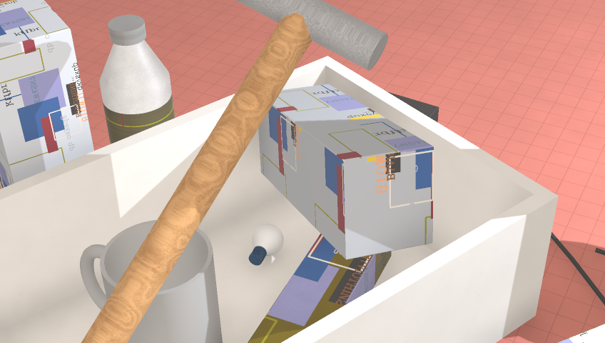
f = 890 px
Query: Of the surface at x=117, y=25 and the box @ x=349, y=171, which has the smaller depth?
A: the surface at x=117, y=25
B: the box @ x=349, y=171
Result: B
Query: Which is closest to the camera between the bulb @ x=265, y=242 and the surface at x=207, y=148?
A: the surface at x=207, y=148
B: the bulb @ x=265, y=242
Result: A
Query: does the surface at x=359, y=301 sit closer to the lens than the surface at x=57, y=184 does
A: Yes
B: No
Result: A
